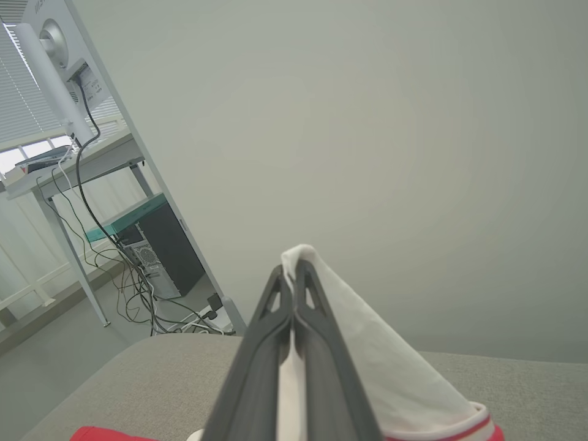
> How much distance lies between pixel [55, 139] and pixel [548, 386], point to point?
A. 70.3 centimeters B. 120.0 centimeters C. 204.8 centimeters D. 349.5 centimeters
C
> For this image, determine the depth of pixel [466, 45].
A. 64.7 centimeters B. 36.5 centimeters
B
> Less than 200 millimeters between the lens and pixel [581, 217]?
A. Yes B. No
B
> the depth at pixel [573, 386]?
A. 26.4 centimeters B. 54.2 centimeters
A
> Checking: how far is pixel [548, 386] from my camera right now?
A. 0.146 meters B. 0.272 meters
B
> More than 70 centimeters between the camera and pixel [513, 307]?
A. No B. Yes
A
